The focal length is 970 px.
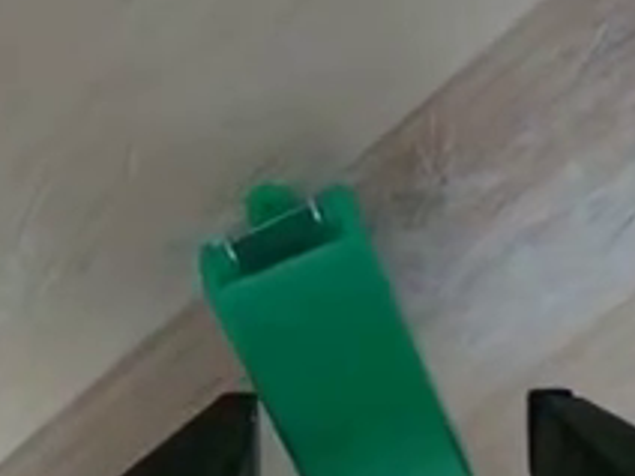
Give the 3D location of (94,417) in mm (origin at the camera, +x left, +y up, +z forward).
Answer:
(29, -23, 125)

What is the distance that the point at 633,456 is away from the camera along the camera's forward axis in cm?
8.7

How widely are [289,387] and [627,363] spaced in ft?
0.196

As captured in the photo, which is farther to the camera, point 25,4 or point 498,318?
point 498,318

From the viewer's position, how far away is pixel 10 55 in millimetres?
91

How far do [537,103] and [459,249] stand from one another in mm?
21

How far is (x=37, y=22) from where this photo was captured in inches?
3.52

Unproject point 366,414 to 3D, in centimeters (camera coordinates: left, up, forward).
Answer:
(-0.5, -2.0, 10.8)

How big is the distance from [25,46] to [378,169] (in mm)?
40

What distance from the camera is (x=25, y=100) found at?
0.310ft

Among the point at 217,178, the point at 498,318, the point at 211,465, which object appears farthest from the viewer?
the point at 498,318

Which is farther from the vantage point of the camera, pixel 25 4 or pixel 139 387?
pixel 139 387

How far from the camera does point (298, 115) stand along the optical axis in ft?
0.335

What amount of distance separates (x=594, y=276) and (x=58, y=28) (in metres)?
0.075

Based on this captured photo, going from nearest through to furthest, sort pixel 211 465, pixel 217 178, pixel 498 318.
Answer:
pixel 211 465, pixel 217 178, pixel 498 318

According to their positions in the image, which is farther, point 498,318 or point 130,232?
point 498,318

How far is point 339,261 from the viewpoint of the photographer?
0.100 meters

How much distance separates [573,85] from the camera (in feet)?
0.351

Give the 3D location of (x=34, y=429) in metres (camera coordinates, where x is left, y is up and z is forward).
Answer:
(0.037, -0.025, 0.125)

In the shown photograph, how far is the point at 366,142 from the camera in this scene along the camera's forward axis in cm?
10.6

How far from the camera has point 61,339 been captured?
0.116 metres
